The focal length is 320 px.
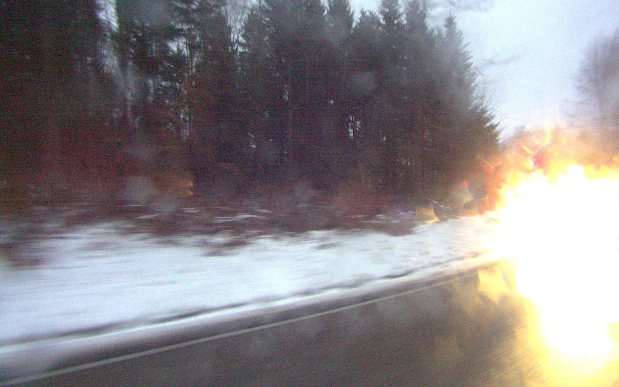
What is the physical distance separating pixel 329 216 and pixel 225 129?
10908mm

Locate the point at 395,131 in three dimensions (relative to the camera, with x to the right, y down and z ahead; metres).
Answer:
(5.73, -4.22, 21.79)

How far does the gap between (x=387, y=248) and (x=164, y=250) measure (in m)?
5.87

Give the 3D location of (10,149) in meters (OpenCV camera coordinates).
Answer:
(-19.02, -2.81, 20.00)

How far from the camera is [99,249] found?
24.7 feet

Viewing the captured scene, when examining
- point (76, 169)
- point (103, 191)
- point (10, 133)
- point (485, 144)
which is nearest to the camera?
point (103, 191)

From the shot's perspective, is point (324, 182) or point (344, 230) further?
point (324, 182)

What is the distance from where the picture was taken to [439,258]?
9447 mm

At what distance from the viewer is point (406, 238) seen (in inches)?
398

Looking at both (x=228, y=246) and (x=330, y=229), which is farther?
(x=330, y=229)

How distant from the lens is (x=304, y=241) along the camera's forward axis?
10.3 metres

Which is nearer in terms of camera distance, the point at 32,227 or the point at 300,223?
the point at 32,227

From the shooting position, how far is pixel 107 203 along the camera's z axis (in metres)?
12.7

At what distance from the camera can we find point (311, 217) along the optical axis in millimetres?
13000

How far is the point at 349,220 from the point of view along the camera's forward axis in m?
11.3

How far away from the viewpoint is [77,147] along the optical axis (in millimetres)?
20653

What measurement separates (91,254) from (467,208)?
1809cm

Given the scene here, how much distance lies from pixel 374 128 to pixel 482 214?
8.92m

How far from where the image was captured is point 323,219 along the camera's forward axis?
12.5 meters

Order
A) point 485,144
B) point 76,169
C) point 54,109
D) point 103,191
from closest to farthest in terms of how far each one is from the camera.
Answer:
point 103,191, point 54,109, point 76,169, point 485,144

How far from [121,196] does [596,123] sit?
61.3m

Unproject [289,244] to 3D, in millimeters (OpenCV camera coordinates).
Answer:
(-713, 1525, 10408)

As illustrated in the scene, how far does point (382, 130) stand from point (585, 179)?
40.7 m
